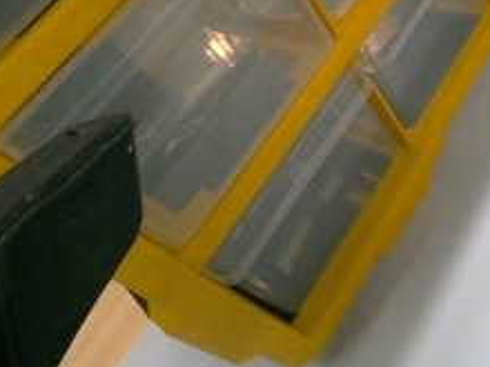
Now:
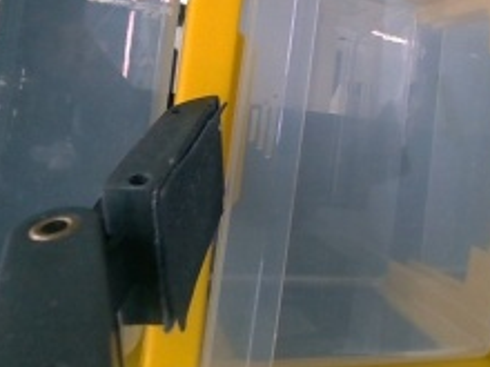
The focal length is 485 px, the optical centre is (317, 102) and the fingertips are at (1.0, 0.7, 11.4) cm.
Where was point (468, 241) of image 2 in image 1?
[200, 182]
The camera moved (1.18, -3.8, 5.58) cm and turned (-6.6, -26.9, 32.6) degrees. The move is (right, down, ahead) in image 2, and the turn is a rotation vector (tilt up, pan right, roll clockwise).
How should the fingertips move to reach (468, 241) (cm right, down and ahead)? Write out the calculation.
Same point in image 1: (200, 182)
Lens distortion: small
With the camera's turn undone = (200, 182) rotated by (6.6, 26.9, -32.6) degrees = (467, 114)
Parallax in y = 114 − 241 = -127 px
Pixels from centre = 114 − 102 = 12 px
Depth = (focal length × move down − pixels from centre × move ahead) ÷ parallax = (485 × (-3.8) − 12 × 5.58) ÷ (-127) = (-1843 − 66.96) ÷ (-127) = -1909.96 ÷ (-127) = 15.0 cm
Right of the camera = (x − centre x) × depth ÷ focal length = (468 − 317) × 15.0 ÷ 485 = 4.7 cm
Down from the camera = (y − centre y) × depth ÷ focal length = (241 − 102) × 15.0 ÷ 485 = 4.3 cm
Offset = (right, down, depth) − fingertips = (4.7, 4.3, 15.0) − (1.0, 0.7, 11.4) = (3.7, 3.6, 3.6) cm
If I closed now, would that point be between the fingertips? no
